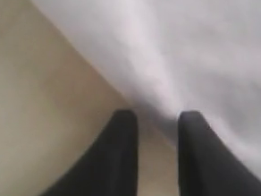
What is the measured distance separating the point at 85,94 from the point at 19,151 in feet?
0.08

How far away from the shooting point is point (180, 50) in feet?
0.41

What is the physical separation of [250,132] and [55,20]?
0.232 feet

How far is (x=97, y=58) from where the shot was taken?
0.12 meters

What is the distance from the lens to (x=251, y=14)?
0.12 meters

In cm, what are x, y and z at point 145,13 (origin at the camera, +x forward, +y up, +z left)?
(11.8, 2.3, -0.4)

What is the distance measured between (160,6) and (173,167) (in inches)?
2.05

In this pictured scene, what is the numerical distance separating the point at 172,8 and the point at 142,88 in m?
0.02

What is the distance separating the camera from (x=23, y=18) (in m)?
0.11

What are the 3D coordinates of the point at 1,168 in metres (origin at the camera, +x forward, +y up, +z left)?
(0.132, -0.020, 0.037)

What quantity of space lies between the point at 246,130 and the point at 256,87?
0.01 meters

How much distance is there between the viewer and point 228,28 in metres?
0.12

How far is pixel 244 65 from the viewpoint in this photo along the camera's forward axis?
12.9cm

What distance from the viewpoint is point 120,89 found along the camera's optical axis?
12.6cm

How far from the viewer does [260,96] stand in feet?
0.44

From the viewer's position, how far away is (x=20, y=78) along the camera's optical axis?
0.12 metres

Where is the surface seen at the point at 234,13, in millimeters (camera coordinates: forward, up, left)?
(122, 24, -29)

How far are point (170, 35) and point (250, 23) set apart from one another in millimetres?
24
